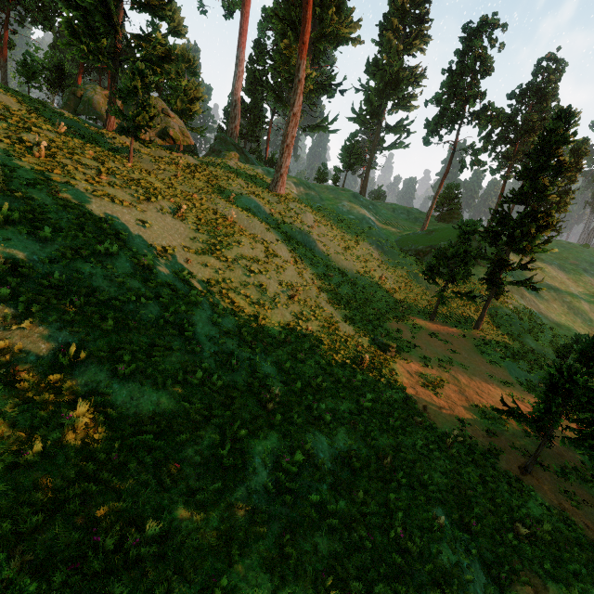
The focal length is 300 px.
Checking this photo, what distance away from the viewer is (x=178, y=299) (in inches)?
438

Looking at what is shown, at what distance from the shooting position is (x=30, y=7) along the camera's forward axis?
129 feet

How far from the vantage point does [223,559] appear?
529 centimetres

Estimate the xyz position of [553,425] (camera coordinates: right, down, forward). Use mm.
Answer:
(9538, 4778, 11039)

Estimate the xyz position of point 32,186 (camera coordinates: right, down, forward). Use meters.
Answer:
(-9.84, -4.12, 11.03)

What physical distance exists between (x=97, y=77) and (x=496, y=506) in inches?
4139

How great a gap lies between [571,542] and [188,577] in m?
12.1

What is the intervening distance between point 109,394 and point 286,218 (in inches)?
915

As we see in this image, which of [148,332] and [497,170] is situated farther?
[497,170]

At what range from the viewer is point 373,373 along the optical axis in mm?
15383

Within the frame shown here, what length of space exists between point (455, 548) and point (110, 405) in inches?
360

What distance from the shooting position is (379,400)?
42.8 ft

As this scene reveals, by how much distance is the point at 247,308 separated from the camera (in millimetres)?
14953

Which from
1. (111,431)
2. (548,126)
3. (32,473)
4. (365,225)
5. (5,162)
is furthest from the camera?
(365,225)

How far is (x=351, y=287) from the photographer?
83.3 feet

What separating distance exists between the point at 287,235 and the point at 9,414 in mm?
22178

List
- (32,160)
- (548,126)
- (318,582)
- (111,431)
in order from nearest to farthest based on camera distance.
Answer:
(318,582)
(111,431)
(32,160)
(548,126)

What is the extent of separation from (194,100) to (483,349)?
1582 inches

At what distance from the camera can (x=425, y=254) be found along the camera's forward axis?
34656 mm

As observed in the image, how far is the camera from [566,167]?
20.5m

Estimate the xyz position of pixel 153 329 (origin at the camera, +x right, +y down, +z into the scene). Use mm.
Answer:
(-4402, 983, 9117)

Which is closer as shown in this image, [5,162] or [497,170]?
[5,162]

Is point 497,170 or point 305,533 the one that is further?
point 497,170
